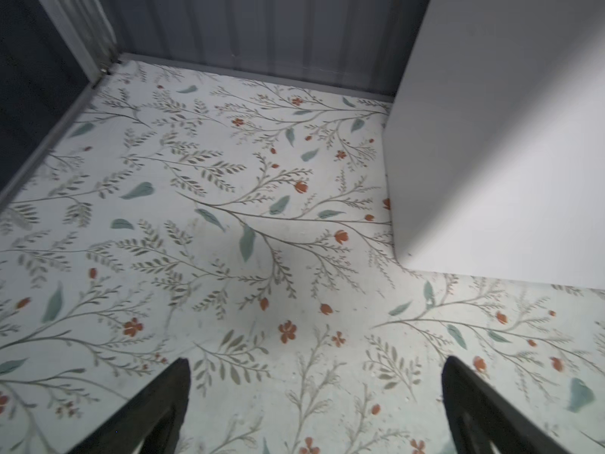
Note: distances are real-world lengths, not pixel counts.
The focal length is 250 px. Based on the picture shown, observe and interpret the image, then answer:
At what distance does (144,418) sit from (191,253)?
19.3 cm

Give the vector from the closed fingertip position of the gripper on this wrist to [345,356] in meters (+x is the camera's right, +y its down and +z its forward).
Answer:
(0.033, 0.053, 0.124)

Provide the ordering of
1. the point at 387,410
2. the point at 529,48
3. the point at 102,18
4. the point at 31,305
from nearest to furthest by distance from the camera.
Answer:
1. the point at 529,48
2. the point at 387,410
3. the point at 31,305
4. the point at 102,18

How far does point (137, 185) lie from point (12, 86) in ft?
0.692

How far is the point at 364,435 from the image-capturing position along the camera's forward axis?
19.2 centimetres

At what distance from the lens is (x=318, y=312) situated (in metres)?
0.234

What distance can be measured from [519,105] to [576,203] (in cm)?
7.7

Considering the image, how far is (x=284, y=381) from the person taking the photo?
0.206m

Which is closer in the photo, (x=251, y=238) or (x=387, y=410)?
(x=387, y=410)

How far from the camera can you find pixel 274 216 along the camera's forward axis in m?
0.278

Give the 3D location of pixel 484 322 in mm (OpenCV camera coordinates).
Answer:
(177, 86, 238)

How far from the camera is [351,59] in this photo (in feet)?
1.305

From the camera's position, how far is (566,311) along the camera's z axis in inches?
9.77

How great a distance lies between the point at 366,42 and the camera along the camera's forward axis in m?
0.375

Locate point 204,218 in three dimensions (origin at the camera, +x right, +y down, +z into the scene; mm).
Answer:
(-102, -9, 272)

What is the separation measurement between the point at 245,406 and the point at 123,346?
0.108 meters

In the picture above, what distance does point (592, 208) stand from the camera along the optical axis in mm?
144

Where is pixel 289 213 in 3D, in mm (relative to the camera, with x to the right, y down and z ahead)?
(-13, -13, 282)

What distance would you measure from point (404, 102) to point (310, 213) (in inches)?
6.01

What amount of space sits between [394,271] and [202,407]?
20.0 cm

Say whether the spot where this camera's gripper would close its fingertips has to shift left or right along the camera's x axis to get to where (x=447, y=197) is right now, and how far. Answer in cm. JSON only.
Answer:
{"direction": "right", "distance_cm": 9.6}

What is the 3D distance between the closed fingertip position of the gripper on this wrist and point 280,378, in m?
0.132

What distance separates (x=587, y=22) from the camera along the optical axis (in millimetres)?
87

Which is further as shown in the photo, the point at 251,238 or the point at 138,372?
the point at 251,238

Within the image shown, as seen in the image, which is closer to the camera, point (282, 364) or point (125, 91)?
point (282, 364)

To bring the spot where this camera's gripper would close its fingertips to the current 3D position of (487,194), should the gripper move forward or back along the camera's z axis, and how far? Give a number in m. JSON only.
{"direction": "forward", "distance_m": 0.053}

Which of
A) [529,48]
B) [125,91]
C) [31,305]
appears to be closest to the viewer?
[529,48]
